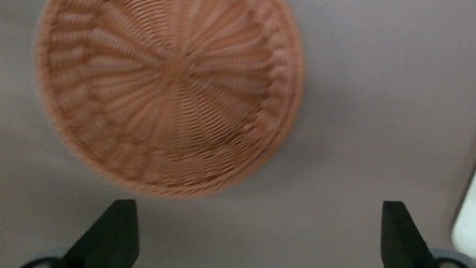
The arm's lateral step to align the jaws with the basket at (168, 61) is 14cm left.
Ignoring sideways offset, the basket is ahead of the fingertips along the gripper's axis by 34cm.
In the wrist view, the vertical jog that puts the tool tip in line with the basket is 1cm up.
